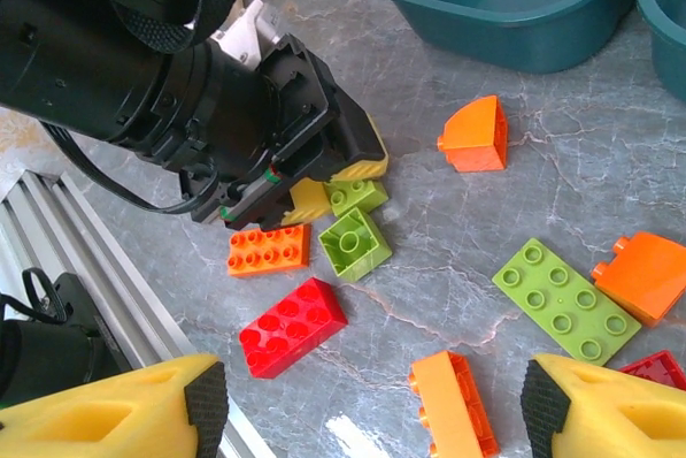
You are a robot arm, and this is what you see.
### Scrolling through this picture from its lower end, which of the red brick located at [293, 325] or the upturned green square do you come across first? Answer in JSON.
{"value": "the red brick"}

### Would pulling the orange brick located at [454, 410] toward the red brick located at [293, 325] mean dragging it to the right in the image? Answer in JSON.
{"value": "no"}

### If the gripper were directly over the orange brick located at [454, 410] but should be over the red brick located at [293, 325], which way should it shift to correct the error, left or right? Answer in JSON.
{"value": "left"}

